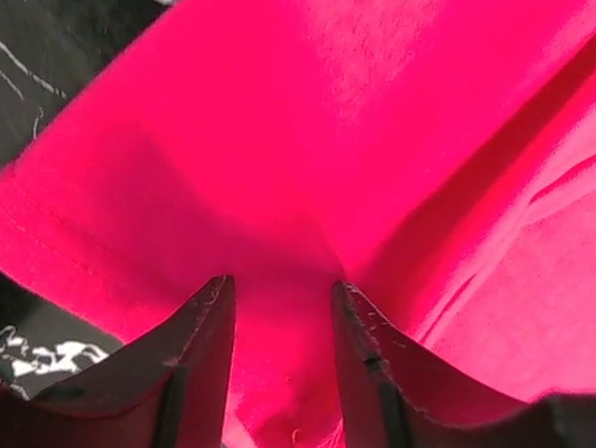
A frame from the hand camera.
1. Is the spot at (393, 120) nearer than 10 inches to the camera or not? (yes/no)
Yes
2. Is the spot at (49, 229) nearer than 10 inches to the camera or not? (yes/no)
Yes
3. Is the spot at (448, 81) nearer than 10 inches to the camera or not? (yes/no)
Yes
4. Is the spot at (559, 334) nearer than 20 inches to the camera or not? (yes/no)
Yes
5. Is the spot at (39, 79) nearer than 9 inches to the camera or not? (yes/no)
Yes
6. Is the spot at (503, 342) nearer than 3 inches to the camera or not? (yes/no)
No
